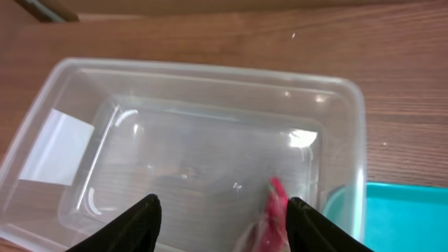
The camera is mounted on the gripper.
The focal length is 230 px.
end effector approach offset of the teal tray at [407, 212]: 0.092 m
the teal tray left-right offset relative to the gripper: Right 0.181 m
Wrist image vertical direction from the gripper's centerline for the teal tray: Down
